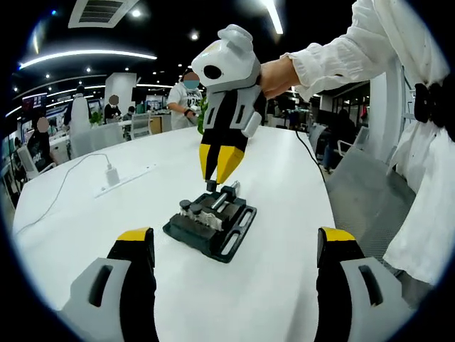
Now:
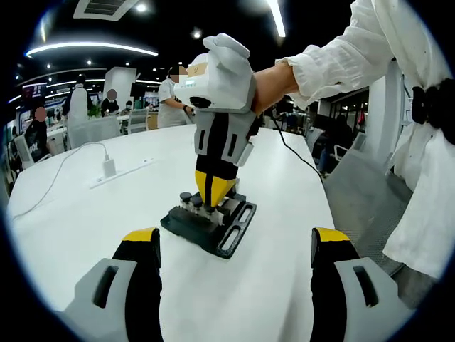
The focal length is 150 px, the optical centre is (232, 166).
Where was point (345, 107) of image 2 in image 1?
[347, 101]
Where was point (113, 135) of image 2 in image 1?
[116, 142]
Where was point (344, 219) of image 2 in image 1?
[346, 218]
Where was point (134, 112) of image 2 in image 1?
[136, 116]
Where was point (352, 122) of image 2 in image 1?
[354, 116]
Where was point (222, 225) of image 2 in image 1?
[221, 230]
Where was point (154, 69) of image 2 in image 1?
[154, 72]
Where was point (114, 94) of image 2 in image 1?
[116, 99]
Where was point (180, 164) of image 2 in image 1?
[182, 169]
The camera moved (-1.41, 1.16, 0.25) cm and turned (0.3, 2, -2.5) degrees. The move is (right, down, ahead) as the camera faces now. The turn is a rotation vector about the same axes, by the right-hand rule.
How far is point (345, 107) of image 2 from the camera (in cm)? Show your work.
Same point in image 1: (347, 101)
Lens distortion: too large to triangulate
Depth by eye ≈ 395.6 cm
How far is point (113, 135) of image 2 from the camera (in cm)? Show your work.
Same point in image 1: (116, 142)
Lens distortion: too large to triangulate
Depth by eye ≈ 90.9 cm
